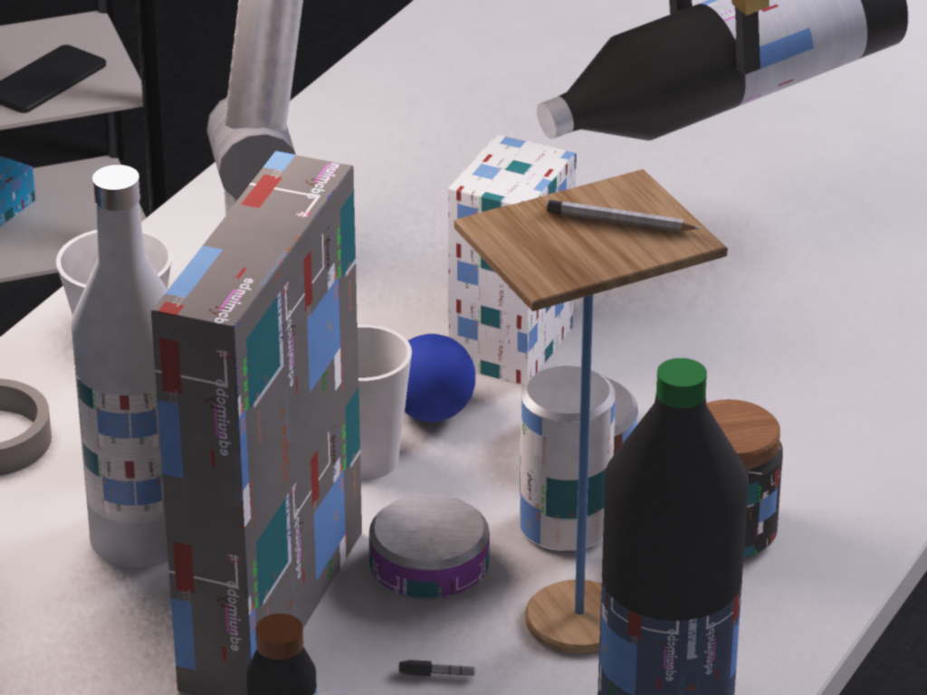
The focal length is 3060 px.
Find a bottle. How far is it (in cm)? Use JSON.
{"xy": [702, 64], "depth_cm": 238.8}
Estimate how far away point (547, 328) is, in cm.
236.6
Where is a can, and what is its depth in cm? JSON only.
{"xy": [429, 547], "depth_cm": 213.7}
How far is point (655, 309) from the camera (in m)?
2.445
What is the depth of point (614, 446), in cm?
225.8
